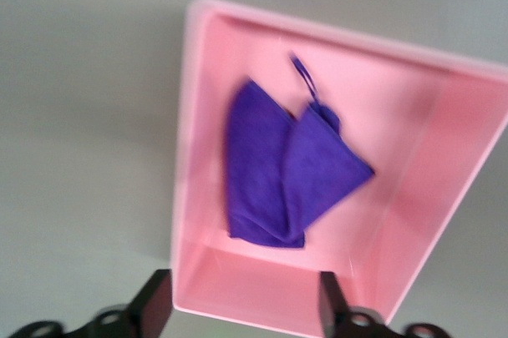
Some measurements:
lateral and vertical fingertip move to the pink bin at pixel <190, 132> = Left: 5.5 centimeters, up: 7.5 centimeters
